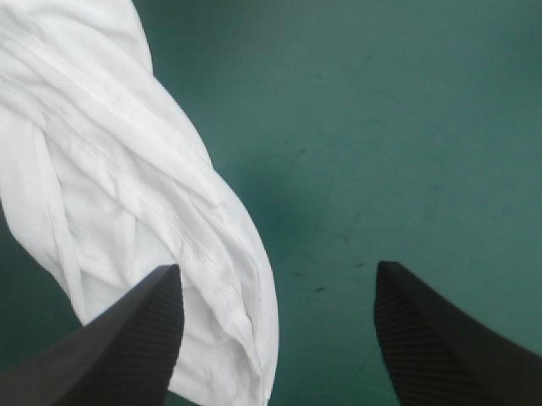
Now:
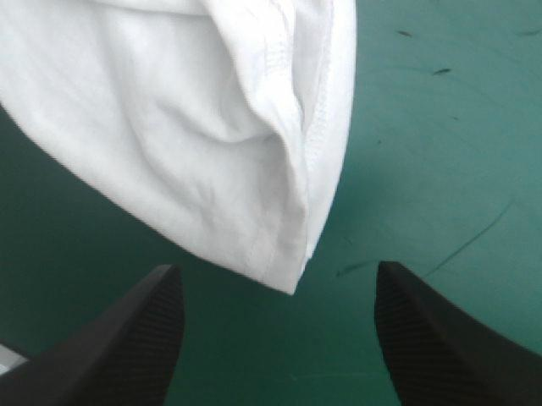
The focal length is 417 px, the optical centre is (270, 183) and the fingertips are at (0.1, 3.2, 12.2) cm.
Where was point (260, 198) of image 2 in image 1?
[237, 370]
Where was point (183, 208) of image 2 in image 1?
[196, 382]
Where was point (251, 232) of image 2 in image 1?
[234, 391]
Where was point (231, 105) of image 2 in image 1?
[215, 325]
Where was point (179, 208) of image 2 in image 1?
[194, 382]
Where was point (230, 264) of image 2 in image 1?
out of view
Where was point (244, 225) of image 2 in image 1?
[230, 387]
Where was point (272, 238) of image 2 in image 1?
[246, 393]
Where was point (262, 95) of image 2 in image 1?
[230, 322]
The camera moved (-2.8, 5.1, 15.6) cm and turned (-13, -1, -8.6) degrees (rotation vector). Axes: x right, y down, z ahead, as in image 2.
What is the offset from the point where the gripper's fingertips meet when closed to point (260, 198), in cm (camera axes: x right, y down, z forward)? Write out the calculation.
In image 1: (237, 370)
Lens distortion: small
Corrected for the turn = (237, 370) rotated by (13, 1, 8.6) degrees = (227, 259)
Parallax in y = 259 - 198 = 61 px
Pixels from centre = 259 - 183 = 76 px
Depth = (focal length * move down - pixels from centre * move ahead) / parallax = (417 * 5.1 - 76 * 15.6) / 61 = (2126.7 - 1185.6) / 61 = 941.1 / 61 = 15.4 cm
Right of the camera = (x - centre x) * depth / focal length = (260 - 270) * 15.4 / 417 = -0.4 cm
Down from the camera = (y - centre y) * depth / focal length = (198 - 183) * 15.4 / 417 = 0.6 cm
Offset = (right, down, depth) - fingertips = (-0.4, 0.6, 15.4) - (0.1, 3.2, 12.2) = (-0.5, -2.6, 3.2) cm
Between the fingers? no
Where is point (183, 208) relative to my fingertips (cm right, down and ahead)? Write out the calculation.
In image 1: (196, 382)
Lens distortion: small
Corrected for the turn = (196, 382) rotated by (13, 1, 8.6) degrees = (189, 264)
Parallax in y = 264 - 208 = 56 px
Pixels from centre = 264 - 183 = 81 px
Depth = (focal length * move down - pixels from centre * move ahead) / parallax = (417 * 5.1 - 81 * 15.6) / 56 = (2126.7 - 1263.6) / 56 = 863.1 / 56 = 15.4 cm
Right of the camera = (x - centre x) * depth / focal length = (183 - 270) * 15.4 / 417 = -3.2 cm
Down from the camera = (y - centre y) * depth / focal length = (208 - 183) * 15.4 / 417 = 0.9 cm
Offset = (right, down, depth) - fingertips = (-3.2, 0.9, 15.4) - (0.1, 3.2, 12.2) = (-3.3, -2.3, 3.2) cm
Between the fingers? no
